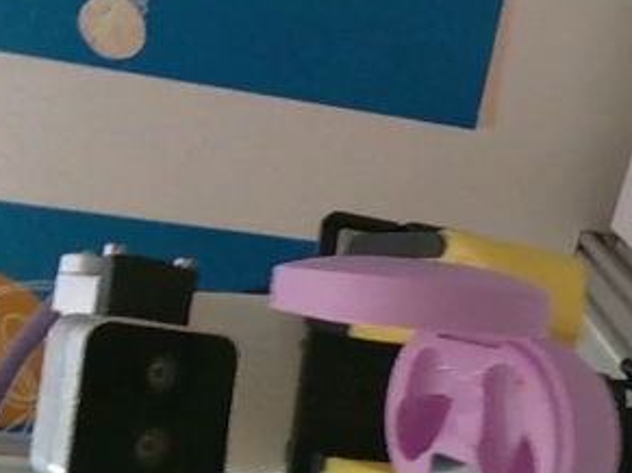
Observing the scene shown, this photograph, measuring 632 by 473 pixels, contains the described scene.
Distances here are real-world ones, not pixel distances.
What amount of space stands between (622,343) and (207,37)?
0.42 meters

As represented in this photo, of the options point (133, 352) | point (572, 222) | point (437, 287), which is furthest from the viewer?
point (572, 222)

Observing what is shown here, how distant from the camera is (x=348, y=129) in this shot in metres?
0.75

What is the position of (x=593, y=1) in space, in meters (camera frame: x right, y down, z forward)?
(0.236, -0.200, 0.718)

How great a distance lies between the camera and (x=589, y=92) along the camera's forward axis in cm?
74.6

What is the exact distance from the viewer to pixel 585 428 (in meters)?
0.14

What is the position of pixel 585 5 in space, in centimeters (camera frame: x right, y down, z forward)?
(22.9, -19.7, 72.0)

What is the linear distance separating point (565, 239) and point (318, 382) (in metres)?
0.61

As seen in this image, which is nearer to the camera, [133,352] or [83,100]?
[133,352]

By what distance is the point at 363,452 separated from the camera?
229 mm

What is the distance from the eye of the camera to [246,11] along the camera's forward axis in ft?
2.36

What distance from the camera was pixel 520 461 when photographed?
0.14 meters

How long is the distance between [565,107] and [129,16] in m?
0.37

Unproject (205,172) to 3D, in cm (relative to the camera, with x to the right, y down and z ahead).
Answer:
(-9.1, -5.3, 76.5)

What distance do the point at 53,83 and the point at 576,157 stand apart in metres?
0.45

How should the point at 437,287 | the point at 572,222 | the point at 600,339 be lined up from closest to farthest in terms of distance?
the point at 437,287
the point at 600,339
the point at 572,222

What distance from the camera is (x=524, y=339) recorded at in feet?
0.48

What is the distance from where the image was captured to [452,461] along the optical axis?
0.16 metres

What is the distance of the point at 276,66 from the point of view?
73.4cm

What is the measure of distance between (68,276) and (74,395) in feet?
0.16

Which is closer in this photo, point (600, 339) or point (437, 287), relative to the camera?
point (437, 287)

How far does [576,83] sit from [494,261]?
0.62 metres

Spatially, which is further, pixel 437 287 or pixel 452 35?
pixel 452 35
